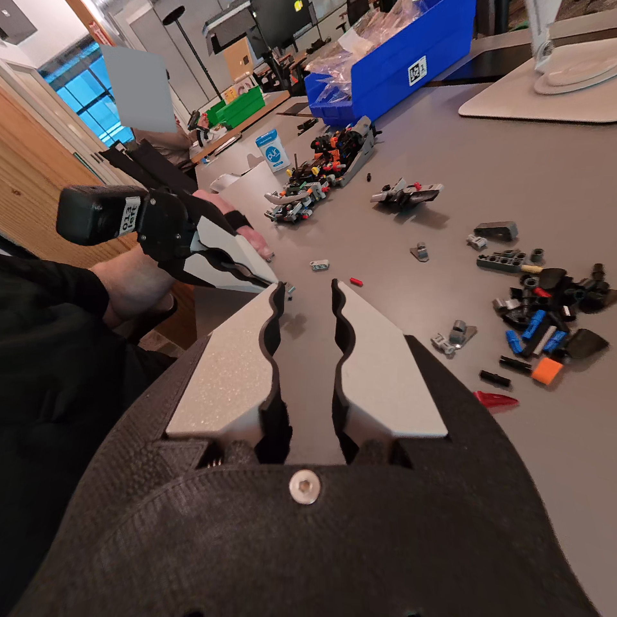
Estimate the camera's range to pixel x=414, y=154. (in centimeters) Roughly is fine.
~38 cm

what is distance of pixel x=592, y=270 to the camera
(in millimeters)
~179 mm

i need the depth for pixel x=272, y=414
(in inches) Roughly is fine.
~3 in

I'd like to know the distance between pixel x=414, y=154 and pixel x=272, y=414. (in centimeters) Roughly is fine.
~43 cm

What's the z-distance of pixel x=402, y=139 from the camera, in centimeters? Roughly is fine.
~42 cm

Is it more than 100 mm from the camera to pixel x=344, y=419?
No

